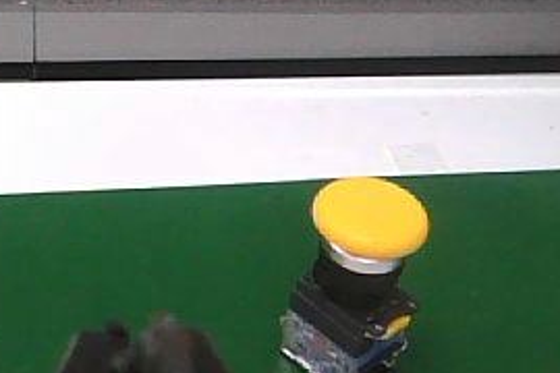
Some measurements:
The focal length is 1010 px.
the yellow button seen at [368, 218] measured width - 3.7 cm.
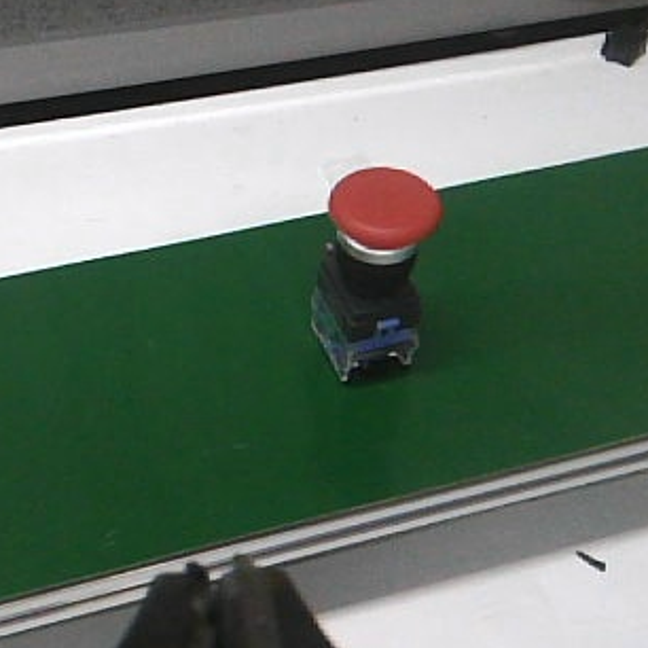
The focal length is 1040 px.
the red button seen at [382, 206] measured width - 3.6 cm.
